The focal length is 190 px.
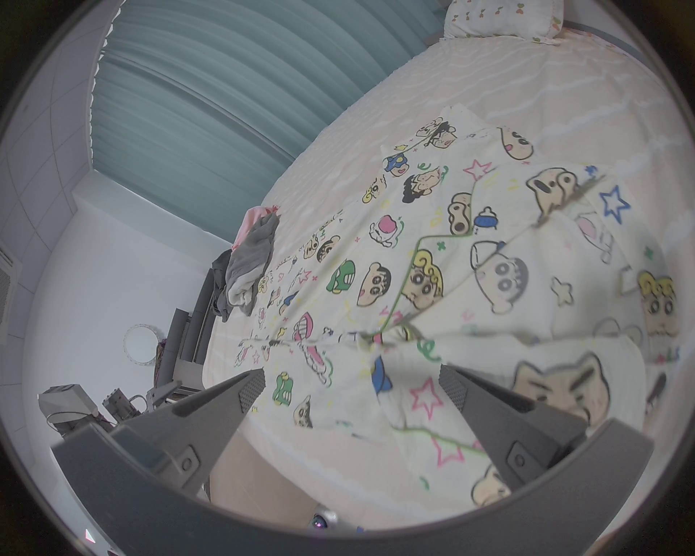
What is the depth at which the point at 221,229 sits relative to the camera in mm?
2134

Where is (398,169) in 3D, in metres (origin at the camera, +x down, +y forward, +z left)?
(-0.153, 0.238, -0.072)

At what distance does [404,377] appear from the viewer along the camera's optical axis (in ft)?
0.356

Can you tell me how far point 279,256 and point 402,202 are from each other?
0.356 metres

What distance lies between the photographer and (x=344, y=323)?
0.206 m

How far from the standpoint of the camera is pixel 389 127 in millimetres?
330

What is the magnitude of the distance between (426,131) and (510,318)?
28.9 cm

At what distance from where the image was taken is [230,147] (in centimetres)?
124.7

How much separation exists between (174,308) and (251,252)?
2.285 meters

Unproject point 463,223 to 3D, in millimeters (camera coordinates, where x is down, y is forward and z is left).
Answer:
(-45, 139, -97)

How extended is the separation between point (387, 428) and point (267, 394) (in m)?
0.192

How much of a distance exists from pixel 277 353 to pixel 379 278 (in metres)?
0.173

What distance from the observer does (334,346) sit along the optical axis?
0.181 meters

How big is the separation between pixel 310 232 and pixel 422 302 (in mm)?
297

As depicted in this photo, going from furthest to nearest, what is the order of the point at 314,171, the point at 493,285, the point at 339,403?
the point at 314,171 > the point at 339,403 > the point at 493,285

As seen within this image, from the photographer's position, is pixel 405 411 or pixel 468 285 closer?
pixel 405 411

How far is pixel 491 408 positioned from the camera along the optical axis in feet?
0.154

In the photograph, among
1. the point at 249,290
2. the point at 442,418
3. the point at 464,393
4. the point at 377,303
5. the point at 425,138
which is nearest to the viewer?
the point at 464,393

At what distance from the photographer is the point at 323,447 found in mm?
157

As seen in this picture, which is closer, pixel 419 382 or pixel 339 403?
pixel 419 382

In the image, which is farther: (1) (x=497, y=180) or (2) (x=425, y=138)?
(2) (x=425, y=138)

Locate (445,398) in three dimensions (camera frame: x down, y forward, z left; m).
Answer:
(0.068, 0.088, -0.056)

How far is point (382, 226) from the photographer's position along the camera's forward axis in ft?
0.740
